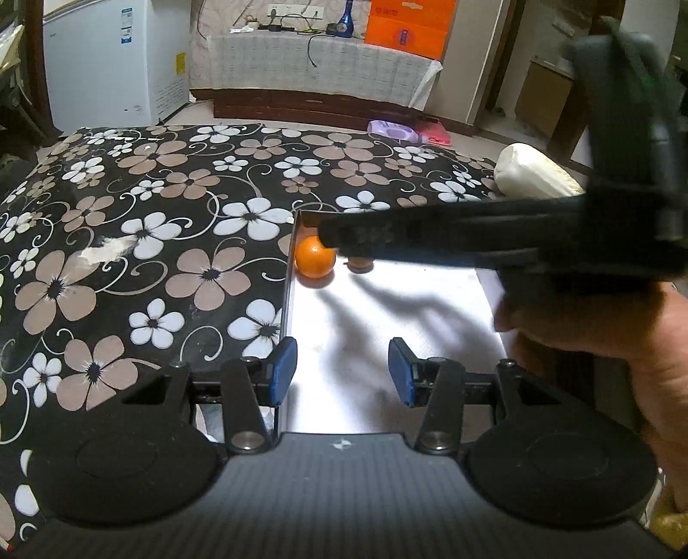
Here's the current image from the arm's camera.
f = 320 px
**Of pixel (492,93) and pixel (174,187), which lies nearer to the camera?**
Pixel (174,187) is in front.

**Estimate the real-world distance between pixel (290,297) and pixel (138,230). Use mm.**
173 millimeters or so.

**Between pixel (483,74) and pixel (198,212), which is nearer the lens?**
Pixel (198,212), it seems.

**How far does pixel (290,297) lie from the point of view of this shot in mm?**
235 millimeters or so.

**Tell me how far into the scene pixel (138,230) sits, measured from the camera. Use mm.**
265 millimeters from the camera.

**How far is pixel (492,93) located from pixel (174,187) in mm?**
approx 3420 millimeters

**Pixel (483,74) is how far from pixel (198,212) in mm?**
Roughly 2170 millimeters in a straight line.

